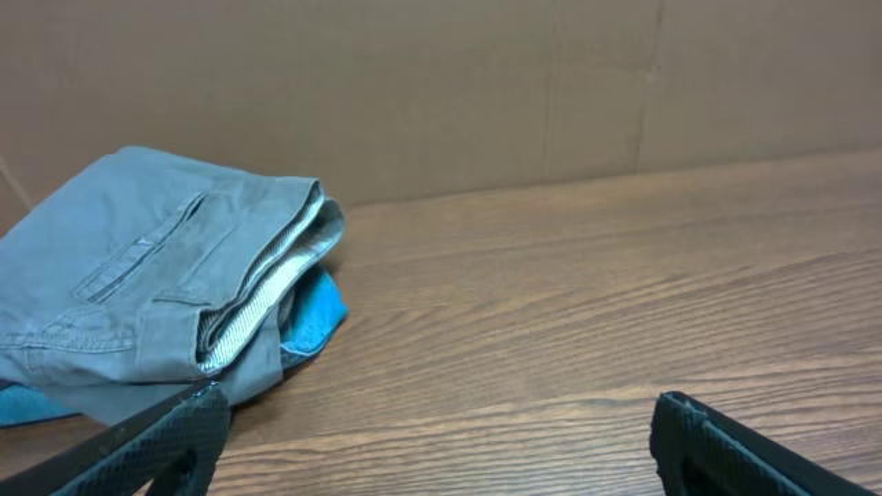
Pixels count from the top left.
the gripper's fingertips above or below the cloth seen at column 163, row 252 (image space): below
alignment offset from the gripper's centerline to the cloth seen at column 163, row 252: left 0.211 meters, then down 0.078 meters
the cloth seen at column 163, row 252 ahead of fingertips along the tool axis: 0.230 meters
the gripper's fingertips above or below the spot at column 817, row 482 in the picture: above
